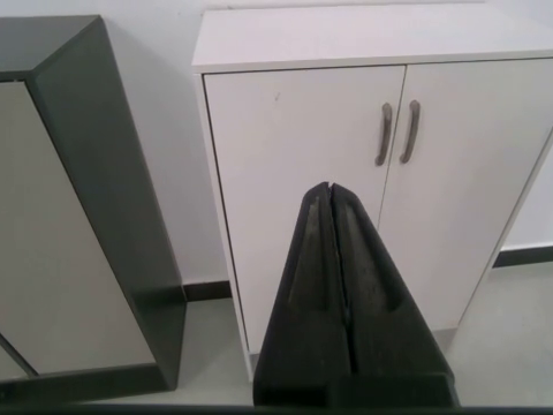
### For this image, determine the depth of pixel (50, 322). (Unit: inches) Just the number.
28.2

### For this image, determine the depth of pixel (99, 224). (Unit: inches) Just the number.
23.6

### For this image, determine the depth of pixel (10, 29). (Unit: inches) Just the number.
23.1

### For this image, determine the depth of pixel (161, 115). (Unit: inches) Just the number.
30.6

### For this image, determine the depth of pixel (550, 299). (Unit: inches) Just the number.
42.7

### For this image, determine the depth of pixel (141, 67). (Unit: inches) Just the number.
28.2

